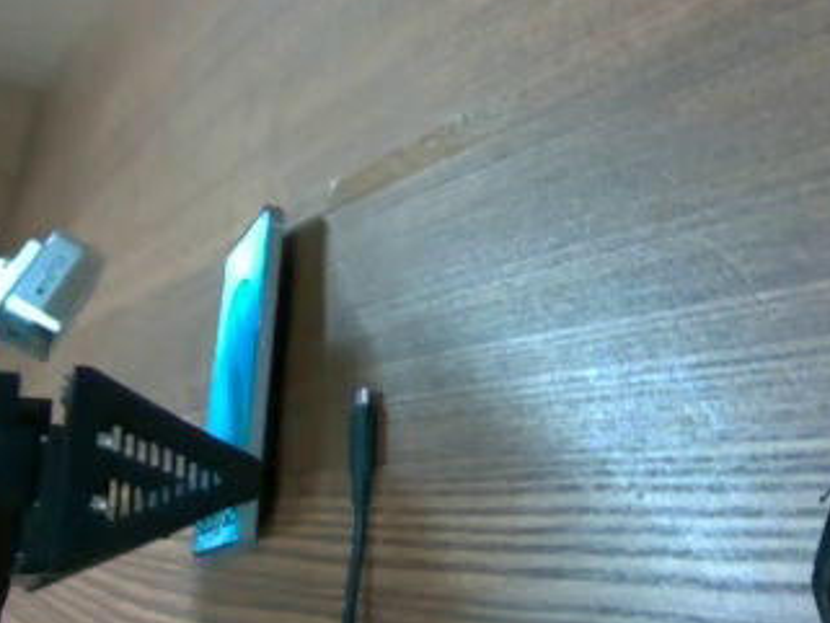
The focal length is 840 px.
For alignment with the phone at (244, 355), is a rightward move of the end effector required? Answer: no
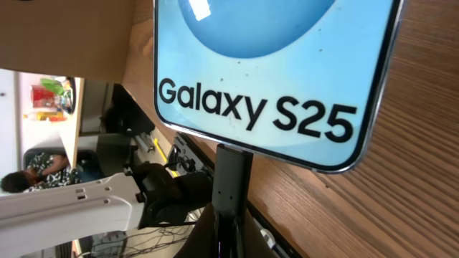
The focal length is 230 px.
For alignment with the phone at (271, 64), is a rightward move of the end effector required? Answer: yes
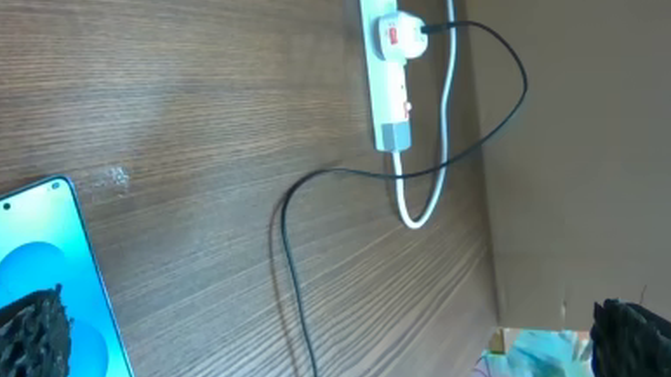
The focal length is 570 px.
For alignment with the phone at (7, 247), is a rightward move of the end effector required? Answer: no
